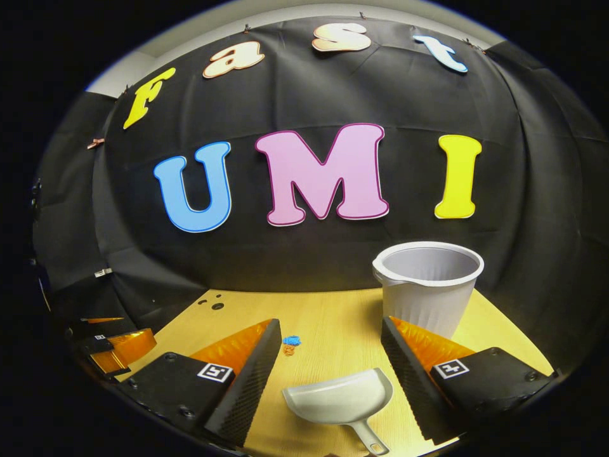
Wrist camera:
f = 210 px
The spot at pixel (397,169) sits 48.5 cm from the camera.
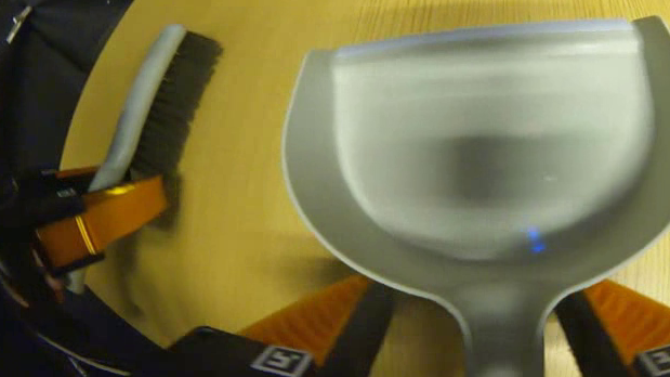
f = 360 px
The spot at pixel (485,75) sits 14.9 cm from the camera.
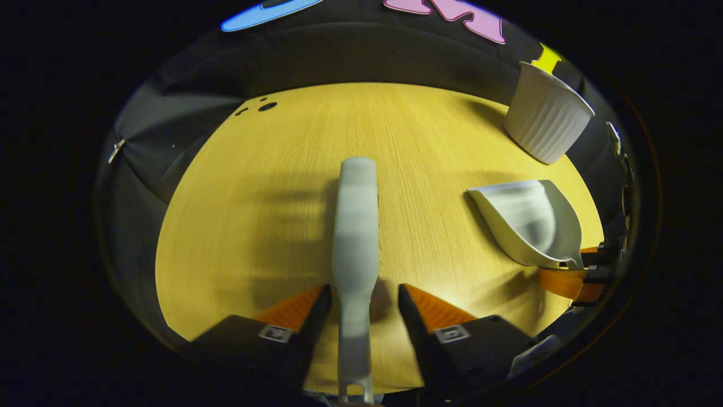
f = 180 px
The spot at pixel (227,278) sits 15.4 cm from the camera.
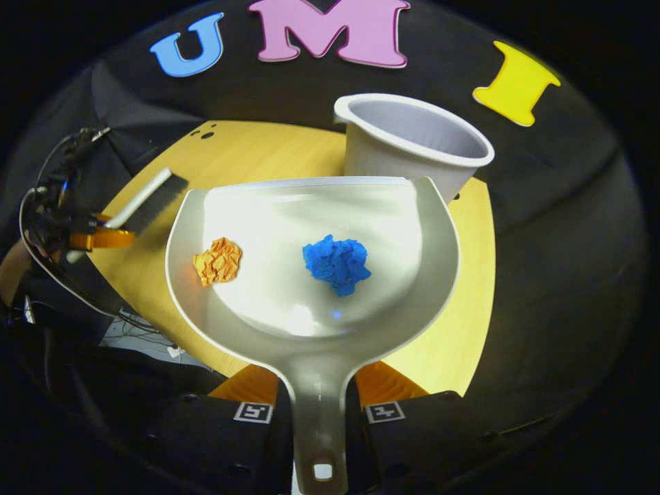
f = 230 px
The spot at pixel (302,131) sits 44.8 cm from the camera.
